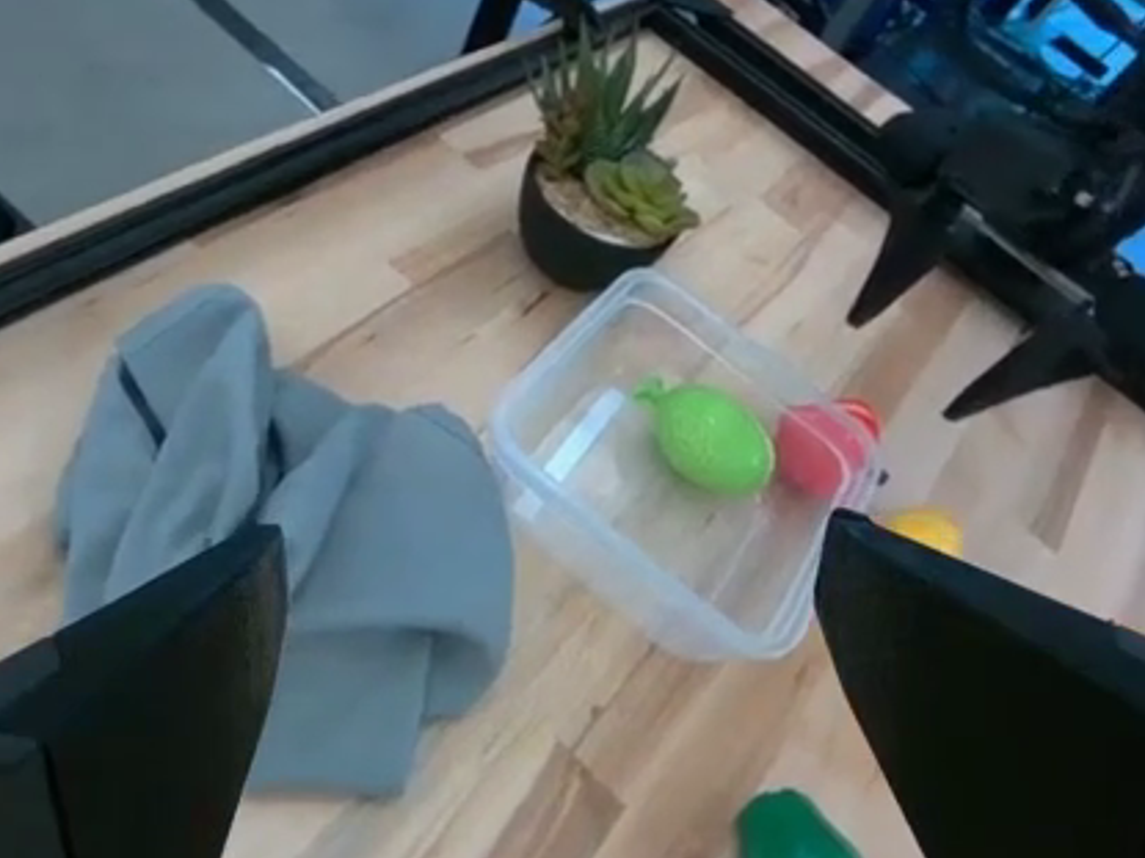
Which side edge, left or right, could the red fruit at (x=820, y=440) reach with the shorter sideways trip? Right
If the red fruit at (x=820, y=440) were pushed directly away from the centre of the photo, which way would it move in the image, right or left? Right
